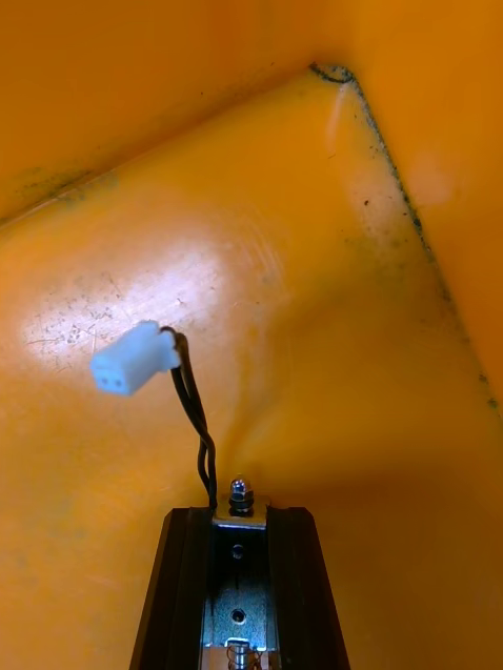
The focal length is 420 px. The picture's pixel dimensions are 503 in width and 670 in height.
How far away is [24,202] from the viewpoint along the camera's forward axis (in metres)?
0.107

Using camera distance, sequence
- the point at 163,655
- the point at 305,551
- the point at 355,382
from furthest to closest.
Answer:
the point at 355,382 > the point at 305,551 > the point at 163,655

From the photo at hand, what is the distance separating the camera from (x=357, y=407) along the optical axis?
10.8cm

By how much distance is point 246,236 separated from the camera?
10.7cm

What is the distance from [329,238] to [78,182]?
0.225 feet

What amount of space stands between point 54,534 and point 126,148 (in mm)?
109

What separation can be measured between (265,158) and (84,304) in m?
0.062

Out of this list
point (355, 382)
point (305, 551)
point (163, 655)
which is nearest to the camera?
point (163, 655)

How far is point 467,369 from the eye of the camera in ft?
0.345

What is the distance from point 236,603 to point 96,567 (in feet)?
0.154

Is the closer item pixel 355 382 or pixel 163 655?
pixel 163 655

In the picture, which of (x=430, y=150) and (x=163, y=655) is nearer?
(x=163, y=655)

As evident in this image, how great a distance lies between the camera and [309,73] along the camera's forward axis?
103 mm

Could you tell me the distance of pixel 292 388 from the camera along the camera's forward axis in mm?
109

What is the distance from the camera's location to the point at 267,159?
106 mm

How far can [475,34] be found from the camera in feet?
0.214

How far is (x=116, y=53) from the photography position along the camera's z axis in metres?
0.074

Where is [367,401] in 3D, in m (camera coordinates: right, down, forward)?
(0.030, 0.017, 0.108)

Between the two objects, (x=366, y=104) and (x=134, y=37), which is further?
(x=366, y=104)

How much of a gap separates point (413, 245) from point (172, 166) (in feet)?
0.215

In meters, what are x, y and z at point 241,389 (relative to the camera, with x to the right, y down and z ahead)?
(-0.003, 0.014, 0.110)

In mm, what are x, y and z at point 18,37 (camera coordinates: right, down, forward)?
(-37, -47, 63)

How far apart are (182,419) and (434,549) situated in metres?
0.074
